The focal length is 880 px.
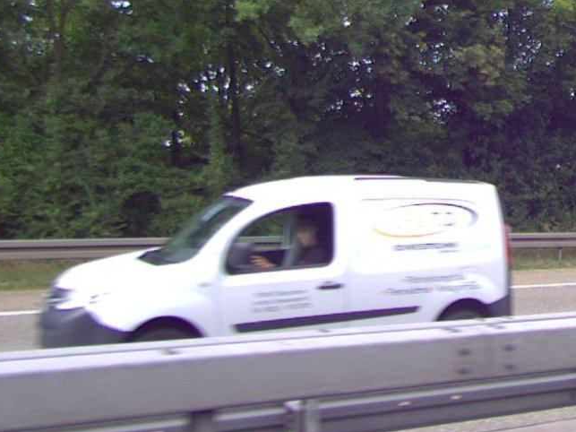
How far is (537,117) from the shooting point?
80.6 ft

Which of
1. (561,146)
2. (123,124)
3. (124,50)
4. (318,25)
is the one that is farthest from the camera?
(561,146)

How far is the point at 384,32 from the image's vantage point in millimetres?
17580

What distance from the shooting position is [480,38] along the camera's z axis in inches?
758

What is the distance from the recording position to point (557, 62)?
67.4 feet

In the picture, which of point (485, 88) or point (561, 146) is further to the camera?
point (561, 146)

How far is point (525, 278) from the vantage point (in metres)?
8.36

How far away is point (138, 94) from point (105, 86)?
0.67 meters

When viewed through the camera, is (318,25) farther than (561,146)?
No

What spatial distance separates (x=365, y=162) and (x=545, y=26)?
526 cm

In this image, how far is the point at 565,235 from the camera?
858 centimetres

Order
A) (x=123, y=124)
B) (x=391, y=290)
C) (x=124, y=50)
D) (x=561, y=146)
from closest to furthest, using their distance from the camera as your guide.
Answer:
(x=391, y=290), (x=123, y=124), (x=124, y=50), (x=561, y=146)

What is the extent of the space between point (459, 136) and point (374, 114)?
7.05ft

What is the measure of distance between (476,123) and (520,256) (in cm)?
1361

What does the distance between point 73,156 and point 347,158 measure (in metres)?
5.67

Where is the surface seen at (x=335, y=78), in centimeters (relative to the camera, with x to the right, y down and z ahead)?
(106, -288, 1949)

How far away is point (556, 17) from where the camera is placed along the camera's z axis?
19583 millimetres

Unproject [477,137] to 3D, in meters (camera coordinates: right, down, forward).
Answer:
(4.73, -1.89, 21.84)

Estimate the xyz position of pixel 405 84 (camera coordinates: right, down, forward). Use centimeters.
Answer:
(259, -280, 1948)

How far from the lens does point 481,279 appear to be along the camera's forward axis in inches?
323

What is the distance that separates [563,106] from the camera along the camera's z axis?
21640 millimetres

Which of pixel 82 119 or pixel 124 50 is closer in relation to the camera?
pixel 82 119

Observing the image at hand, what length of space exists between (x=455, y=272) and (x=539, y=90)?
14.0m
